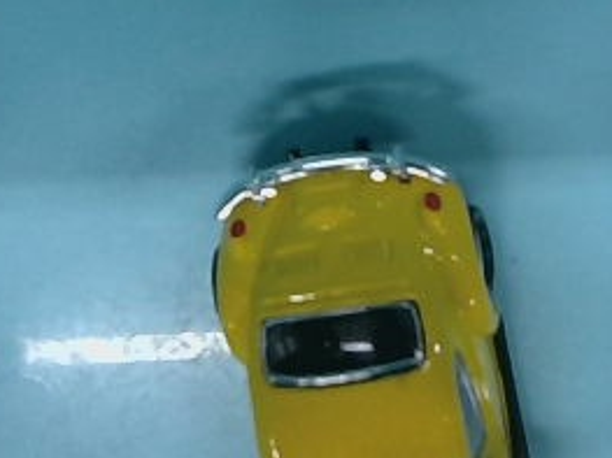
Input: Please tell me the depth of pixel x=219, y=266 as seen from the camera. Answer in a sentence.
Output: The depth is 18.3 centimeters.
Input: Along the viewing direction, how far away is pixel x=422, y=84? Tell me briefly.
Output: Roughly 18.2 centimeters from the viewpoint.
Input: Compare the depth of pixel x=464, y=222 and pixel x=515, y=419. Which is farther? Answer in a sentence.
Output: Pixel x=515, y=419 is the farther one.
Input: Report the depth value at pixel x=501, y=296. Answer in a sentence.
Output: I'd estimate 20.1 centimeters.
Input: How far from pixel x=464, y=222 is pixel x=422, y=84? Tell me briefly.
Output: Straight line: 2.5 centimeters.
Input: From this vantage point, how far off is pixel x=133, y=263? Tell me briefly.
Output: 20.9 centimeters, roughly.
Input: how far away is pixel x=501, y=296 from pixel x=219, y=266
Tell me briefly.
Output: Roughly 5.4 centimeters in a straight line.
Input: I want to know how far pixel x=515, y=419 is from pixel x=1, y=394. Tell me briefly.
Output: ~10.4 centimeters
